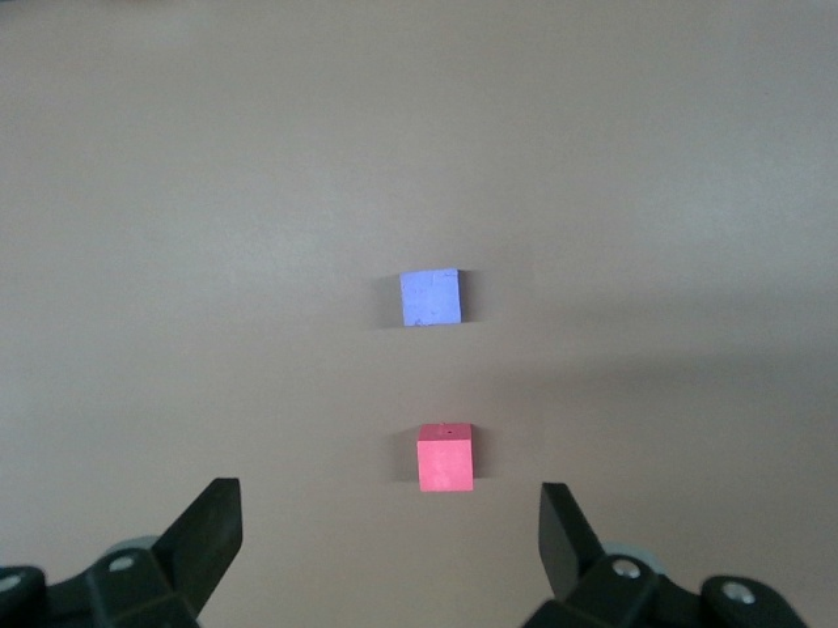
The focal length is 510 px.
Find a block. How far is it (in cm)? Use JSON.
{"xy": [443, 445], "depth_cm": 56.5}
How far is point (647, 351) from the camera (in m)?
0.59
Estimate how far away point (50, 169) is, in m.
0.63
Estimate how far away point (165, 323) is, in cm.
63.7
